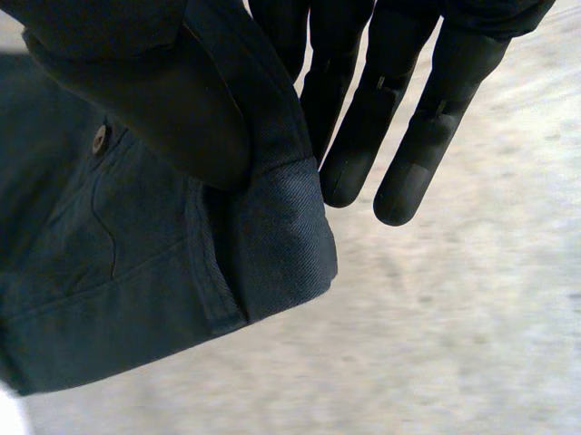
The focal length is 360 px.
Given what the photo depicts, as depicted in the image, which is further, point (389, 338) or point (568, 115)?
point (568, 115)

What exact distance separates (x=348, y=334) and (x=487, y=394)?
0.233 m

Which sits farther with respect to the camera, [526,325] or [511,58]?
[511,58]

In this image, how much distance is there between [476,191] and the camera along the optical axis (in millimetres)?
611

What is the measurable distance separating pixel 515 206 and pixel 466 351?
0.261 m

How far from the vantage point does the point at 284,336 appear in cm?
53.5

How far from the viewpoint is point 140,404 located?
500mm

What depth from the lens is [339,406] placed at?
52.2 centimetres

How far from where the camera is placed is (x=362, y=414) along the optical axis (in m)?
0.522

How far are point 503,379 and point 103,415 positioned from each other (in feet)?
1.950

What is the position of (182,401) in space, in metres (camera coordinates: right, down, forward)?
(-0.148, 0.267, 0.505)

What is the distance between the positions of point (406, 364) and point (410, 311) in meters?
0.080

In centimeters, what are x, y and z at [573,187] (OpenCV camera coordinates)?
(50.8, -4.9, 62.9)

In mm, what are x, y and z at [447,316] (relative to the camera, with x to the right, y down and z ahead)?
(253, 162, 562)

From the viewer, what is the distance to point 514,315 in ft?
1.878

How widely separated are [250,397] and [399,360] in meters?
0.231

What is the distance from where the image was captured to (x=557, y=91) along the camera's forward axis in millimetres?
666

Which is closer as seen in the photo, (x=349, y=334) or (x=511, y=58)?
(x=349, y=334)

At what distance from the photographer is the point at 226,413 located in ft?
1.663

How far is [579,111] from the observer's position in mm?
662

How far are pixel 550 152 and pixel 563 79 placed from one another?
0.517ft
